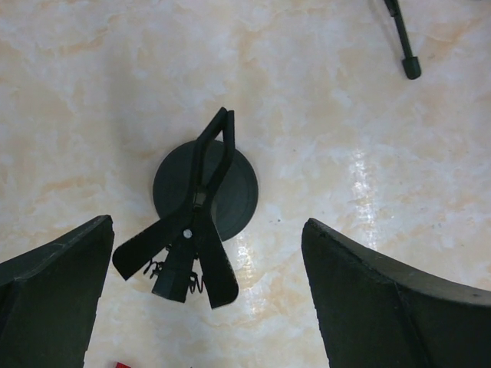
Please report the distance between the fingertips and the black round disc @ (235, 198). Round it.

around 19 centimetres

